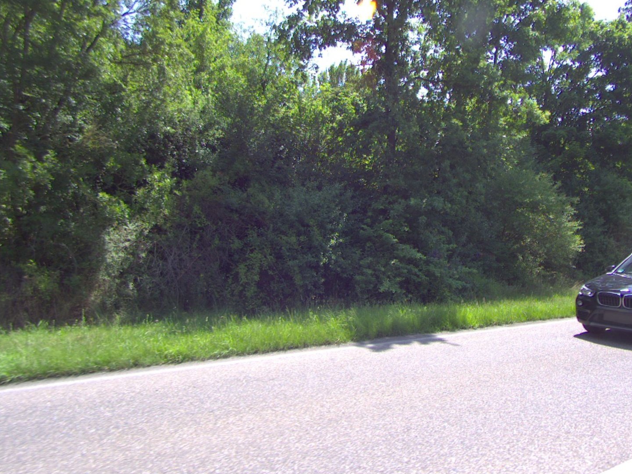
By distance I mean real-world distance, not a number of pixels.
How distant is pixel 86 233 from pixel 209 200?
10.1 feet

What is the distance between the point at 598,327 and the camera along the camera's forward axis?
839 cm

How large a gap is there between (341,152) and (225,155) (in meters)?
4.41

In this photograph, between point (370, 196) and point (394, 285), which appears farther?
point (370, 196)

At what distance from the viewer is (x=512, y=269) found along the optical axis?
16421 millimetres

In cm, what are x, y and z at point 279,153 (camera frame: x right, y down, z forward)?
(-125, -274, 1484)

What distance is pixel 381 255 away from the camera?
12.1m

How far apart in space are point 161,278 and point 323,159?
7.02 metres

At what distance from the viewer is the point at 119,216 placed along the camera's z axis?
8.50 meters

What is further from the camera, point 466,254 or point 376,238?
point 466,254

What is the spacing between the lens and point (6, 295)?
320 inches

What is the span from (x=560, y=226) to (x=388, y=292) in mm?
8620

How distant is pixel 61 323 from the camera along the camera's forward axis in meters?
8.23

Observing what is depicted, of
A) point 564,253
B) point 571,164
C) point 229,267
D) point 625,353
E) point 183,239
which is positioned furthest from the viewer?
point 571,164

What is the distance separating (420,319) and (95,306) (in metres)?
6.48

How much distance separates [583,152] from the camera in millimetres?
22788

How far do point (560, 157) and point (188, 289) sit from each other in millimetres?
19868

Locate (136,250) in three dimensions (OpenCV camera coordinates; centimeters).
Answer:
(-401, 29, 954)

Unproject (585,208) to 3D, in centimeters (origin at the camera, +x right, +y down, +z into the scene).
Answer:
(1256, -126, 2057)

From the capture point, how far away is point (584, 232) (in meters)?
20.3

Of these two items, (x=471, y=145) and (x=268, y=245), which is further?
(x=471, y=145)

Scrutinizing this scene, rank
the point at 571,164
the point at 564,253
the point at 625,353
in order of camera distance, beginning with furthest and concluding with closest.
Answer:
the point at 571,164 → the point at 564,253 → the point at 625,353

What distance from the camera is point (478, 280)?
1425 cm
